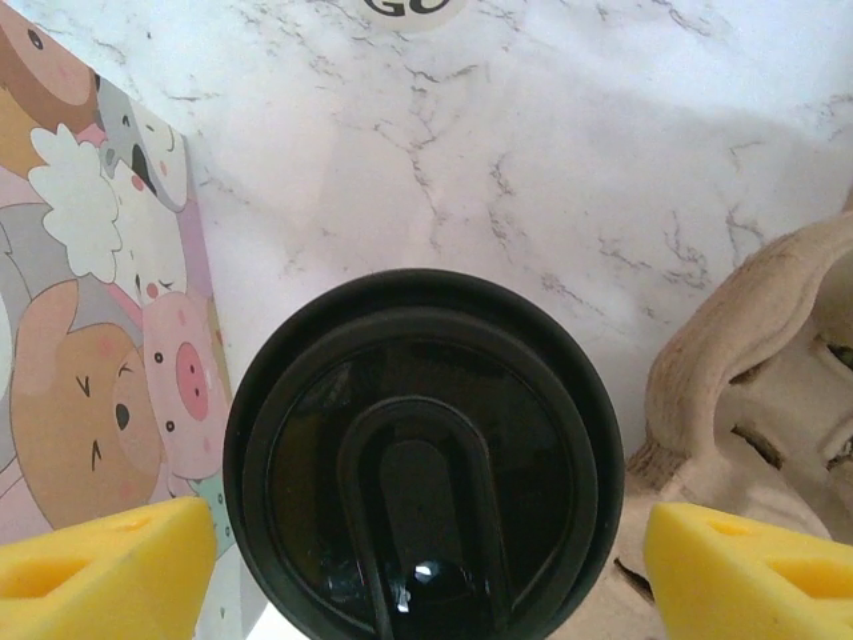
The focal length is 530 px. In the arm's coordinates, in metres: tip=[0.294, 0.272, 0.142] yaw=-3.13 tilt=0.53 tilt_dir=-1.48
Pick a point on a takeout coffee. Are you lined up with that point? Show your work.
Takeout coffee: at (423, 454)
Spot straight below the gripper: (431, 509)
Offset right in the image ≈ -0.002 m
Offset up in the image ≈ 0.011 m
Image right, in the arm's axes = (cos(yaw), sin(yaw)) = (cos(-3.13), sin(-3.13)) = (-1.000, -0.012)
Image up, in the arm's axes = (-sin(yaw), cos(yaw)) = (0.012, -1.000)
Move = offset right × image right + offset up × image up = -0.002 × (-1.000, -0.012) + 0.011 × (0.012, -1.000) = (0.002, -0.011) m
Goal = tip + move = (0.294, 0.272) + (0.002, -0.011) = (0.296, 0.261) m
Distance to move = √(0.002² + (-0.011)²) = 0.011 m
Lined up (within 0.02 m)? 0.011 < 0.02, so yes
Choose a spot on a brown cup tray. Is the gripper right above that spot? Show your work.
Brown cup tray: at (760, 387)
Spot straight below the gripper: (431, 509)
Offset right in the image ≈ 0.113 m
Offset up in the image ≈ 0.020 m
Image right, in the arm's axes = (cos(yaw), sin(yaw)) = (cos(-3.13), sin(-3.13)) = (-1.000, -0.012)
Image up, in the arm's axes = (-sin(yaw), cos(yaw)) = (0.012, -1.000)
Move = offset right × image right + offset up × image up = 0.113 × (-1.000, -0.012) + 0.020 × (0.012, -1.000) = (-0.113, -0.021) m
Goal = tip + move = (0.294, 0.272) + (-0.113, -0.021) = (0.181, 0.251) m
Distance to move = √((-0.113)² + (-0.021)²) = 0.115 m
Lined up (within 0.02 m)? 0.115 ≥ 0.02, so no
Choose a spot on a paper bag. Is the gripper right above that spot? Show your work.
Paper bag: at (92, 334)
Spot straight below the gripper: (431, 509)
Offset right in the image ≈ -0.095 m
Offset up in the image ≈ 0.036 m
Image right, in the arm's axes = (cos(yaw), sin(yaw)) = (cos(-3.13), sin(-3.13)) = (-1.000, -0.012)
Image up, in the arm's axes = (-sin(yaw), cos(yaw)) = (0.012, -1.000)
Move = offset right × image right + offset up × image up = -0.095 × (-1.000, -0.012) + 0.036 × (0.012, -1.000) = (0.095, -0.035) m
Goal = tip + move = (0.294, 0.272) + (0.095, -0.035) = (0.389, 0.237) m
Distance to move = √(0.095² + (-0.035)²) = 0.101 m
Lined up (within 0.02 m)? 0.101 ≥ 0.02, so no
